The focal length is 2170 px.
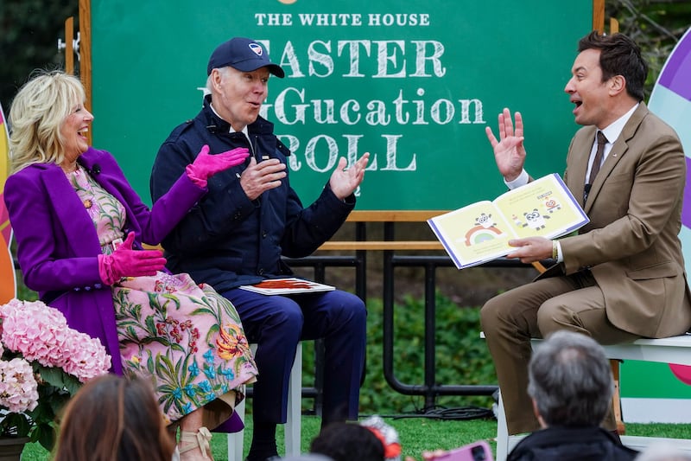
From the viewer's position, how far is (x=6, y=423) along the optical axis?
22.6 ft

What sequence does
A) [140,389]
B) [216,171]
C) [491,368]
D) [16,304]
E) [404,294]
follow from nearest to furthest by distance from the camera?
[140,389], [16,304], [216,171], [491,368], [404,294]

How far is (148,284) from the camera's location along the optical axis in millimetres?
7762

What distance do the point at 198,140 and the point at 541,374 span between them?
3.85 meters

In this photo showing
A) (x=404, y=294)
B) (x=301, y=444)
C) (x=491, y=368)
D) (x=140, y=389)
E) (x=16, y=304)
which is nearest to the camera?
(x=140, y=389)

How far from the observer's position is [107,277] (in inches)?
286

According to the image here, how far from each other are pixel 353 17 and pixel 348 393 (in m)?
2.48

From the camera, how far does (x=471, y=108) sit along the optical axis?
10289mm

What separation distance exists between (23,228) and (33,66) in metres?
10.2

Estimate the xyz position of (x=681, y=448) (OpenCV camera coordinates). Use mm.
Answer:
(1272, 825, 8234)

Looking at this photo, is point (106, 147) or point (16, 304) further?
point (106, 147)

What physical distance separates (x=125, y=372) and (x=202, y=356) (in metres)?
0.28

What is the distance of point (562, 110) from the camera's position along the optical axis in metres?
10.3

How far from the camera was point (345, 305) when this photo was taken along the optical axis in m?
8.42

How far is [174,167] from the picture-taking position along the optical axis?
8.47 meters

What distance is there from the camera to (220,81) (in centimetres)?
866

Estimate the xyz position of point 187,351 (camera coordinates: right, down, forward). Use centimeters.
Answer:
(-54, 41, 739)

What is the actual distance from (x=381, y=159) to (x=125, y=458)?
6.02 metres

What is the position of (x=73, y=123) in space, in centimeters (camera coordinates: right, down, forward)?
(-96, -38, 769)

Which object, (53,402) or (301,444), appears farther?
(301,444)

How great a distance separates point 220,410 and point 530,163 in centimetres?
317

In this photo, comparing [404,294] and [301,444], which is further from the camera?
[404,294]

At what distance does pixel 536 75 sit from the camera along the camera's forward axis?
404 inches
